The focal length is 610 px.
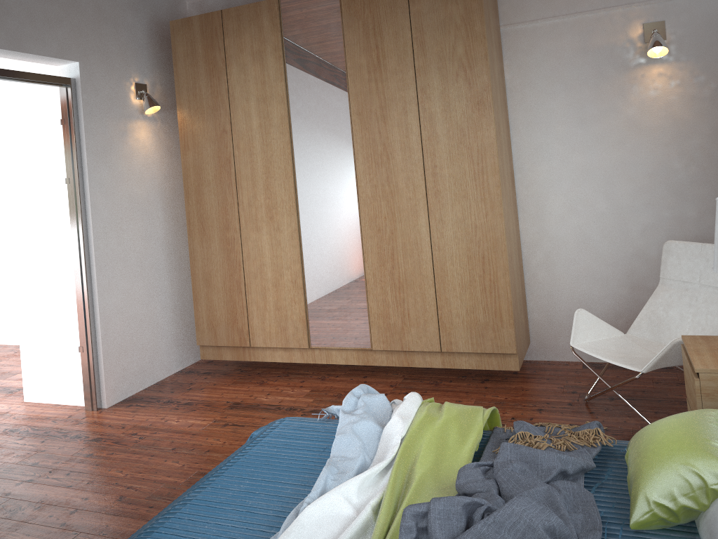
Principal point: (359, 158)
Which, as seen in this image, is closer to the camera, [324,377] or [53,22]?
[53,22]

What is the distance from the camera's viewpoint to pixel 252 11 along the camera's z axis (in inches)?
161

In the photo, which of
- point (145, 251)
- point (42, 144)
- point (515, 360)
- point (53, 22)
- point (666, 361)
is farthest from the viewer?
point (145, 251)

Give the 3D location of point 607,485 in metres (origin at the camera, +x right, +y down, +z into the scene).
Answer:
(0.76, 1.00, 1.88)

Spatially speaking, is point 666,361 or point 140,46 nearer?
point 666,361

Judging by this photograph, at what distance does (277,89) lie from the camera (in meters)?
4.02

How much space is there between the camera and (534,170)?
13.1ft

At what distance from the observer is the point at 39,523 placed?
2540 millimetres

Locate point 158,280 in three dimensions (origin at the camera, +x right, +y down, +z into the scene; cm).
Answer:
(-143, 87, 438)

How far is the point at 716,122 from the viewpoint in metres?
3.60

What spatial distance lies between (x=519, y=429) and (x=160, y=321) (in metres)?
3.00

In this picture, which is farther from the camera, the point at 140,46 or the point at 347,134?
the point at 140,46

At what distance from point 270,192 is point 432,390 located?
160 cm

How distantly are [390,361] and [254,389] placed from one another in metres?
0.91

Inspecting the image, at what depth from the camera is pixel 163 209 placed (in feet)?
14.7

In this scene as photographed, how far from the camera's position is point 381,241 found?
12.3 ft

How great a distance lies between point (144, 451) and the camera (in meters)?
3.15

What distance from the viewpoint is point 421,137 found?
366 cm

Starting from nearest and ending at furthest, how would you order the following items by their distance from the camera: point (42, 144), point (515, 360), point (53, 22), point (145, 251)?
1. point (515, 360)
2. point (53, 22)
3. point (42, 144)
4. point (145, 251)

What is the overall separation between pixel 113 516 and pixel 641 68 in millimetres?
3626

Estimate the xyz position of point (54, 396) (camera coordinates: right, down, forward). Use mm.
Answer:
(-1996, 1561, 4008)

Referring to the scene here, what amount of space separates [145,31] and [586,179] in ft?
10.7

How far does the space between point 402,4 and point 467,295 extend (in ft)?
5.79
